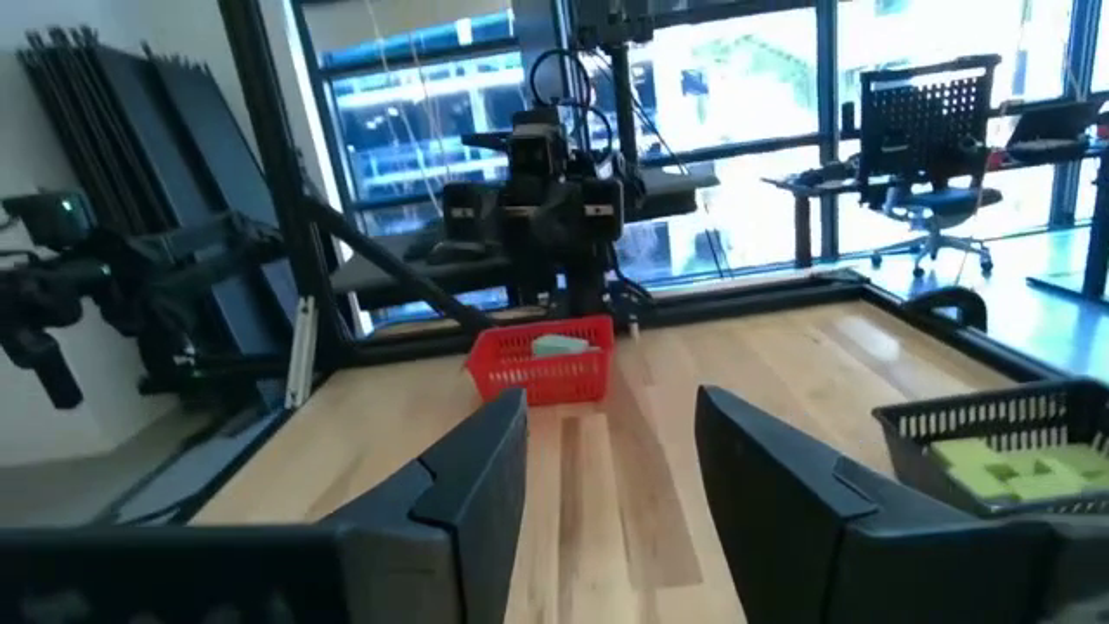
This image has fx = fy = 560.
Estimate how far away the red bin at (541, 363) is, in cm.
57.2
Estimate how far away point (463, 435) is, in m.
0.082
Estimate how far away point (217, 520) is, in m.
0.467
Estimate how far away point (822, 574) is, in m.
0.063
